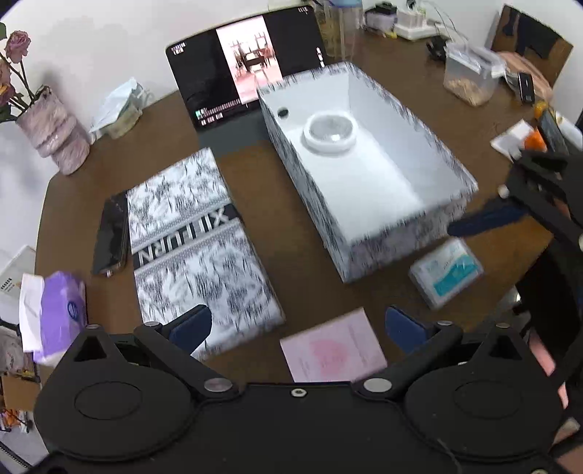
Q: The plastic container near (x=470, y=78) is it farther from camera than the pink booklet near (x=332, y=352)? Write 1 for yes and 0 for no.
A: 1
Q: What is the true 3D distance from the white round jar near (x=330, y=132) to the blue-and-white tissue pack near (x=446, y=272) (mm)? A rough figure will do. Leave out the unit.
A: 251
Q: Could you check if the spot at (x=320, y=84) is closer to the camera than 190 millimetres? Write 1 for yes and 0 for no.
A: 0
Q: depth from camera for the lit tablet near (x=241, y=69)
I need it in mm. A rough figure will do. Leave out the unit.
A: 409
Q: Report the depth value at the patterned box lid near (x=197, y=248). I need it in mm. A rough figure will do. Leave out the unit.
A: 305
